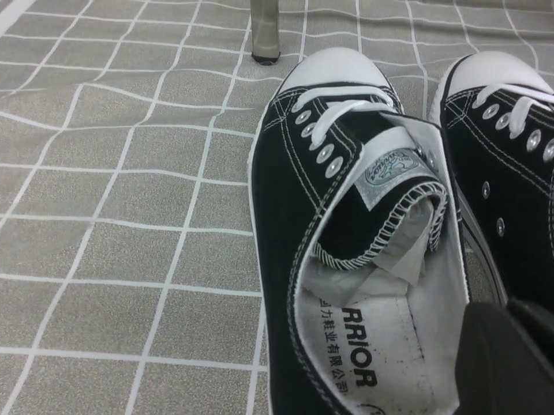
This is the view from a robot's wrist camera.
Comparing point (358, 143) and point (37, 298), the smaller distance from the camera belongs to point (358, 143).
